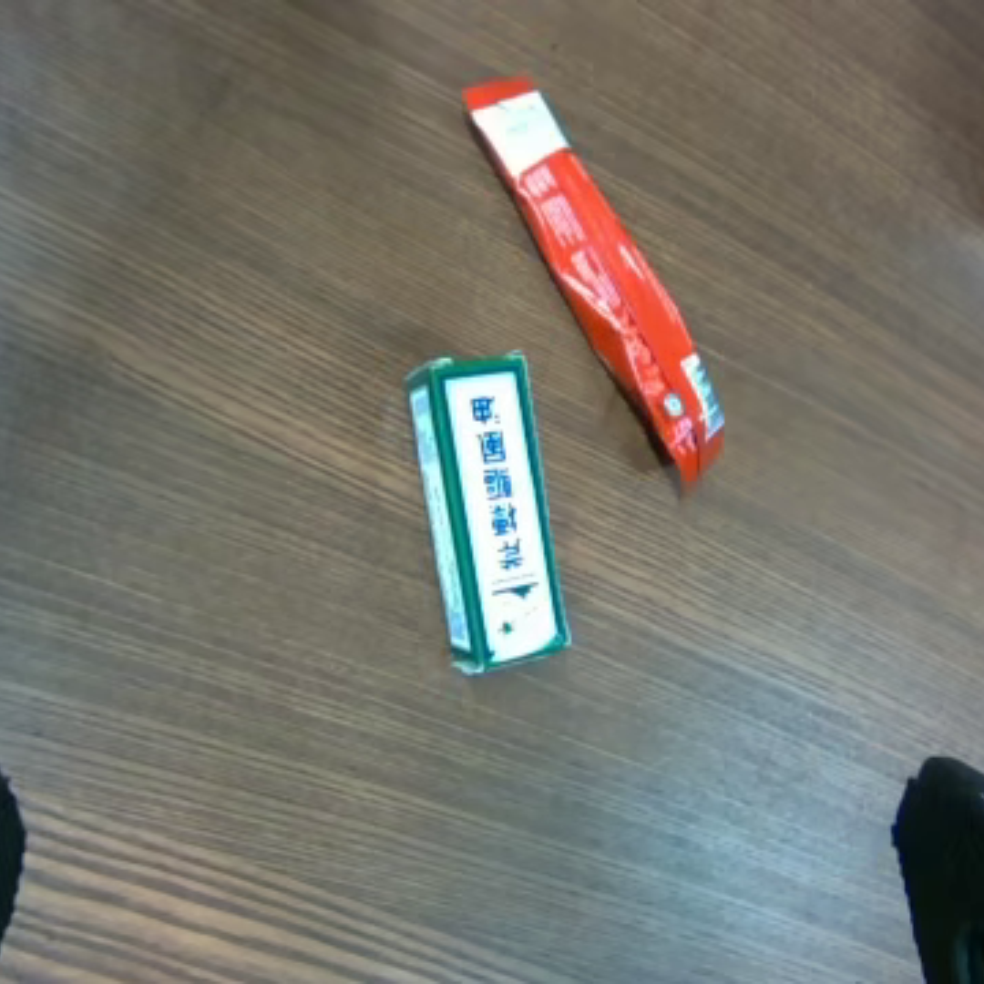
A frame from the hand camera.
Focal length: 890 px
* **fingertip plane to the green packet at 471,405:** 7 inches.
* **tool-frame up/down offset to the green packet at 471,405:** Down 1 inch.
